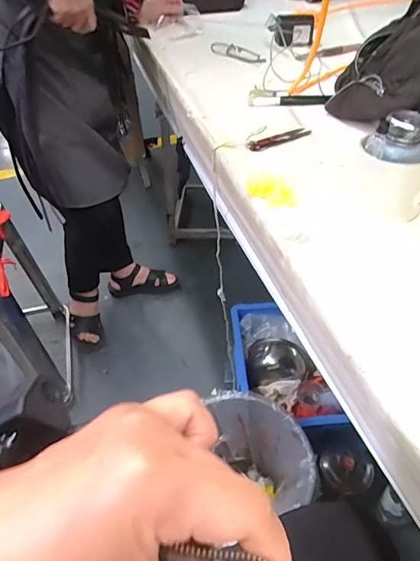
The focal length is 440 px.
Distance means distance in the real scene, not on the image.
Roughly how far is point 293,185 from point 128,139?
4.739 feet

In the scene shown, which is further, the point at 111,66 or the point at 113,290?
the point at 113,290

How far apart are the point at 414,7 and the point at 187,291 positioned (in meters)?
0.997

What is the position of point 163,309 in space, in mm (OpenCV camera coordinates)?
(-160, 100, 1497)

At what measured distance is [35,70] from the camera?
2.458 feet

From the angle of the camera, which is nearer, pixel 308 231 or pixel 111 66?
pixel 308 231

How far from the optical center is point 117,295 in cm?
149.0

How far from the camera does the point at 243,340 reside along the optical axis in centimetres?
115.9

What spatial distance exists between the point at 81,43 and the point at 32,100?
137 millimetres

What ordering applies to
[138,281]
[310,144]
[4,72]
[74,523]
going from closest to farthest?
[74,523] → [310,144] → [4,72] → [138,281]

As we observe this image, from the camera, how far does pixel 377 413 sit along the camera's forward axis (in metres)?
0.358

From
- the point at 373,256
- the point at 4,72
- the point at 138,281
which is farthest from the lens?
the point at 138,281

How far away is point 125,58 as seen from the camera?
4.664 ft

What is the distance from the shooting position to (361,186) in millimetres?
548

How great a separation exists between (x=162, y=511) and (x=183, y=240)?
1.551m

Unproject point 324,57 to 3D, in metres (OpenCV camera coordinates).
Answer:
(0.231, -0.451, 0.888)

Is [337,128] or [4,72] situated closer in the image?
[337,128]

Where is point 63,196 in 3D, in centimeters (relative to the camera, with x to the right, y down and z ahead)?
(-34.0, -19.5, 101.5)

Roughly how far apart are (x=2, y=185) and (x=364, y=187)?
6.588 ft

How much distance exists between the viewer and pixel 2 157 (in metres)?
2.613

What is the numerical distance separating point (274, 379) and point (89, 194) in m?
0.623

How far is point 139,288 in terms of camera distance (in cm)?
148.9

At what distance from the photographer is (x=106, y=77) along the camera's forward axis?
1037 mm
